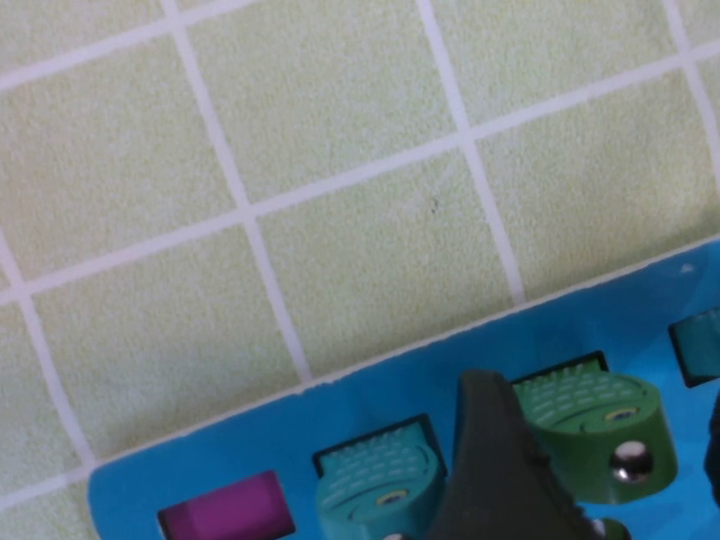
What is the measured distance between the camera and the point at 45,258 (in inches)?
5.45

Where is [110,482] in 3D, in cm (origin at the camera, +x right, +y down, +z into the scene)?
(-5.0, 4.1, 13.6)

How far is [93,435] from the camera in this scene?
0.14 m

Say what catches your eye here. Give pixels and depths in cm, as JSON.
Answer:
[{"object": "small green rounded peg", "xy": [595, 430], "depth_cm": 10.7}]

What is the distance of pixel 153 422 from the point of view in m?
0.14

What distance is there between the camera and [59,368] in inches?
5.50

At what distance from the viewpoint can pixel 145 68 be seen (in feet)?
0.45

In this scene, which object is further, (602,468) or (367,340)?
(367,340)

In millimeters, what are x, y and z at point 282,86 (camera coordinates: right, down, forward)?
(-16, -38, 138)

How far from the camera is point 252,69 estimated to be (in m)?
0.14

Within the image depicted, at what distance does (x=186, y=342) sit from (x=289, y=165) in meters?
0.04

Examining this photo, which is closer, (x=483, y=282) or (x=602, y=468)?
(x=602, y=468)

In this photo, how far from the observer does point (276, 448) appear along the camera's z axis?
0.14 meters

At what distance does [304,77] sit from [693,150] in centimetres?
8.0

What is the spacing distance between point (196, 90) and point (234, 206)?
0.079 feet

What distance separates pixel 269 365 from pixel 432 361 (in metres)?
0.03

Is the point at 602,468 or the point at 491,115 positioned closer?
the point at 602,468

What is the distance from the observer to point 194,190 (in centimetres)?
13.9
